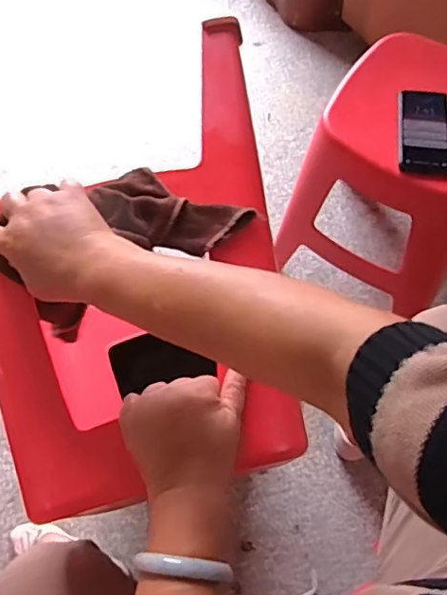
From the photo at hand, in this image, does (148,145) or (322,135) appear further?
(148,145)

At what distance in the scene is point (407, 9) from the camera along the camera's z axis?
4.072ft

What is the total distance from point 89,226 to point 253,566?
0.80m

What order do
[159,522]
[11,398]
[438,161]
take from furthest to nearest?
[438,161], [11,398], [159,522]

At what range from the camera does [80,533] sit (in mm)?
1066

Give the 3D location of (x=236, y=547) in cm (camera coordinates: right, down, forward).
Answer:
(2.4, 46.5, 102.5)

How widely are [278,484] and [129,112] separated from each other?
39.79 inches

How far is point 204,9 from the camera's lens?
1.63 metres

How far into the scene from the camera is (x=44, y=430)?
50.5 centimetres

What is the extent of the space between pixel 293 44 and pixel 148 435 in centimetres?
143.5

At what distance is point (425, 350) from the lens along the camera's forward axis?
27.9cm

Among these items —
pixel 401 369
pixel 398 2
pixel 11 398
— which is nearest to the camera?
pixel 401 369

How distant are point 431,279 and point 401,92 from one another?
1.109 ft

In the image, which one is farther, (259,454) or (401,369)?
(259,454)

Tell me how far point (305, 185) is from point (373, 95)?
190 mm

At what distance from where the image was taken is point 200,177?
563mm

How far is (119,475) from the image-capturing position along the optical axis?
50.6 cm

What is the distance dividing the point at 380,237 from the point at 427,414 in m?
1.08

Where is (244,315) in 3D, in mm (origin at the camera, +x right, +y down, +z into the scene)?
(14, 12, 352)

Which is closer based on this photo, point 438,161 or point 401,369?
point 401,369

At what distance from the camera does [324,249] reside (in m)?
1.04

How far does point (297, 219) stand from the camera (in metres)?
1.04

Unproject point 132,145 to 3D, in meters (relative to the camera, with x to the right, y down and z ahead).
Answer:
(-0.240, -0.402, 1.413)
